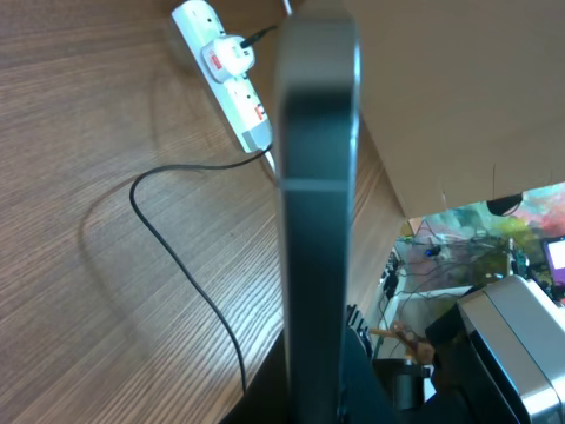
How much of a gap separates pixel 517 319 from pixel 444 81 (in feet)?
2.444

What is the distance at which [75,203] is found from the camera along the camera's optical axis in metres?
0.361

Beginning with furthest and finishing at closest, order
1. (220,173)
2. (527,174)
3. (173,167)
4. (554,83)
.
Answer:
(527,174) > (554,83) > (220,173) > (173,167)

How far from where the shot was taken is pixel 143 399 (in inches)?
14.53

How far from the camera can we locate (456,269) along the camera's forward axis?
2.471 m

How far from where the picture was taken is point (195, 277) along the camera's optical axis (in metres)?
0.442

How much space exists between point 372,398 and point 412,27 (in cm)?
80.5

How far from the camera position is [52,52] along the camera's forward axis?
1.224 ft

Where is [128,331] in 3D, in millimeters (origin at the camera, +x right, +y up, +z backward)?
(-143, -112, -372)

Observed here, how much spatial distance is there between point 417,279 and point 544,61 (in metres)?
2.188

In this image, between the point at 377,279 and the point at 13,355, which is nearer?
the point at 13,355

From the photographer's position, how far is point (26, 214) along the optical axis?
33.0cm

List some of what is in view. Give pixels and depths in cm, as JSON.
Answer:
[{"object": "phone", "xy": [318, 187], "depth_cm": 4.6}]

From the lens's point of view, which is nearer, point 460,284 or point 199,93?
point 199,93

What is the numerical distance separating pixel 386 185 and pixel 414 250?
197.4 centimetres

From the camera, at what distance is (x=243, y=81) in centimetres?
53.2

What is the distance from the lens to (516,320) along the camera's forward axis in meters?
0.113

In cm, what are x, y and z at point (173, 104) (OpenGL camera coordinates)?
(-12.8, 12.8, -46.8)
